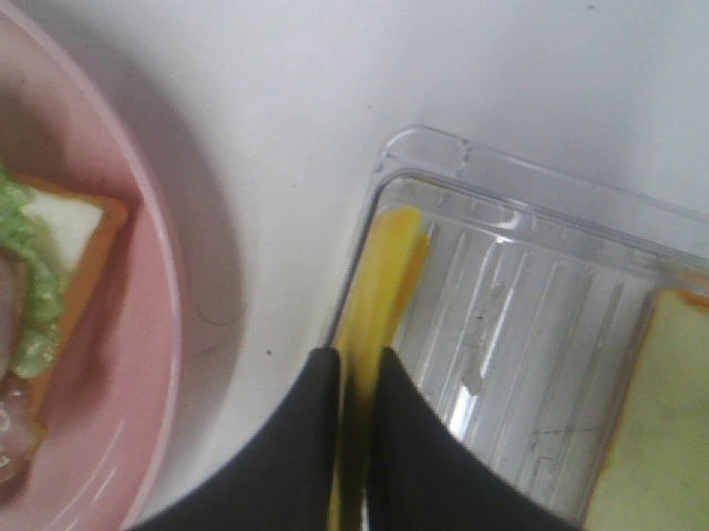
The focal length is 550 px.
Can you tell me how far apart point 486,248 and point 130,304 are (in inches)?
4.52

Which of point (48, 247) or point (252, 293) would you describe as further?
point (252, 293)

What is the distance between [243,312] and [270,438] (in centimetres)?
10.1

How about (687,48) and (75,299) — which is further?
(687,48)

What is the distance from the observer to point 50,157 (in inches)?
6.47

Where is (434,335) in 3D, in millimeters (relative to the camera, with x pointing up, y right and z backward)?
(-30, 27, -186)

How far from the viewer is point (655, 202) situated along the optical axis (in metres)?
0.187

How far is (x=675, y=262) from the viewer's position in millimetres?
188

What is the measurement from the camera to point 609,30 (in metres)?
0.181

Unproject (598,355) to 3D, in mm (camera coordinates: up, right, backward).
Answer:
(-37, 83, -190)

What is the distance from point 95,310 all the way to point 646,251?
176 millimetres

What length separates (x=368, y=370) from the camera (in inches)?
4.45

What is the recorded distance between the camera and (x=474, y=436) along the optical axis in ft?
0.624

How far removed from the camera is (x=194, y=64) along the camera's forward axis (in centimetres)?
17.3

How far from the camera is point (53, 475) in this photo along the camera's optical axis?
0.572 feet

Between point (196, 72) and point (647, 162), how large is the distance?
0.149m

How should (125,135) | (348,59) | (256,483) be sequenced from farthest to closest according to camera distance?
(348,59) → (125,135) → (256,483)

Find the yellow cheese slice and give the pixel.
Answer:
[382, 282]
